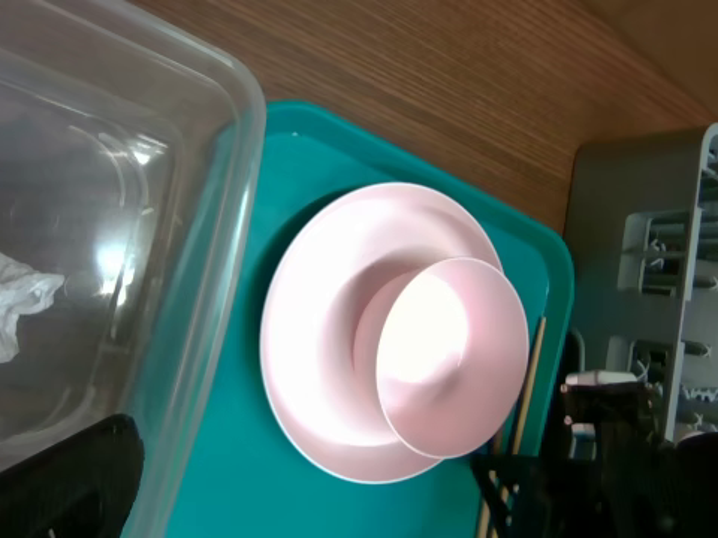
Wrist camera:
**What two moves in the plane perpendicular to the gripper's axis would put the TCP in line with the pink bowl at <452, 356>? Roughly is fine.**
right 5 centimetres; down 14 centimetres

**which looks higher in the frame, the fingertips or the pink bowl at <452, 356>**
the pink bowl at <452, 356>

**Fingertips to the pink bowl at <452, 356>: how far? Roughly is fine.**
26 centimetres

